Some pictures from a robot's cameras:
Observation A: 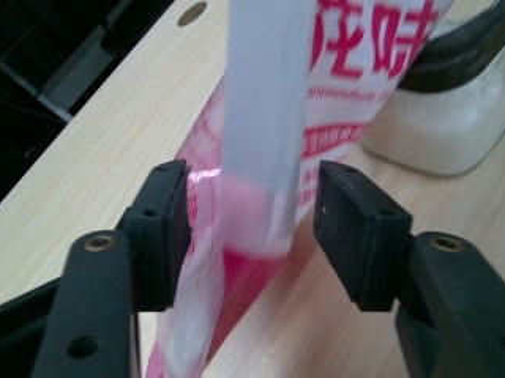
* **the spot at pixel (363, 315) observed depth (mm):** 171
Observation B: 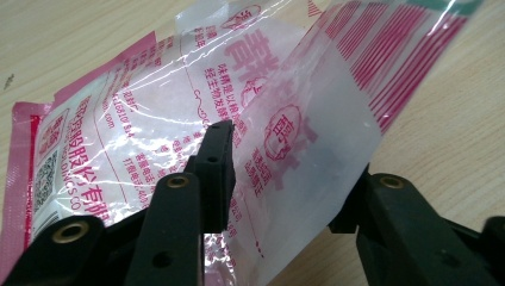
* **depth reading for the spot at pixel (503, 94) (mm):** 120
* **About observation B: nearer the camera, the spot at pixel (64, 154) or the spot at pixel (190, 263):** spot at pixel (190, 263)
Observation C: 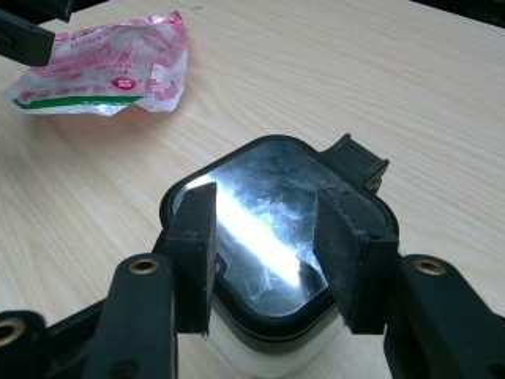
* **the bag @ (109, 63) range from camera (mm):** 308
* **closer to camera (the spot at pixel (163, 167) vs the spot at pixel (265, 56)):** spot at pixel (163, 167)
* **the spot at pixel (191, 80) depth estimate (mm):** 340
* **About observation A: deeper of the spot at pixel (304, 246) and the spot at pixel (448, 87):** spot at pixel (304, 246)
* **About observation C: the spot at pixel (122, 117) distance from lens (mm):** 300
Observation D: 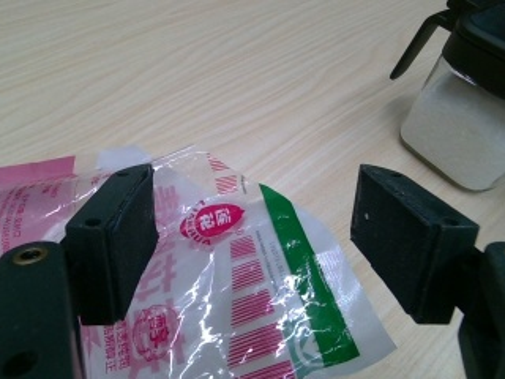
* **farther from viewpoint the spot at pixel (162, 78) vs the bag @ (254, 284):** spot at pixel (162, 78)
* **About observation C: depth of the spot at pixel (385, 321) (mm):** 77
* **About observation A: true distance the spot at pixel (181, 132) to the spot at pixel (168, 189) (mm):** 250
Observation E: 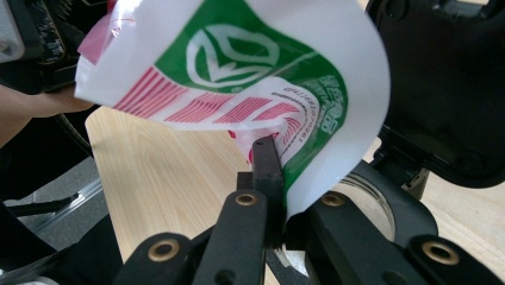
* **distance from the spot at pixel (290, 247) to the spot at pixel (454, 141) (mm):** 80
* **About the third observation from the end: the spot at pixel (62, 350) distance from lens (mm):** 62
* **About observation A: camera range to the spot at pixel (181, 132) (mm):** 325
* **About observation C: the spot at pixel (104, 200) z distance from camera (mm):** 241
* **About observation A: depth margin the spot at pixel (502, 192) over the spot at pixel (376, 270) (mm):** 92
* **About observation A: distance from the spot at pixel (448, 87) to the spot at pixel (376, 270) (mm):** 91
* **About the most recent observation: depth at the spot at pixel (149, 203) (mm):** 279
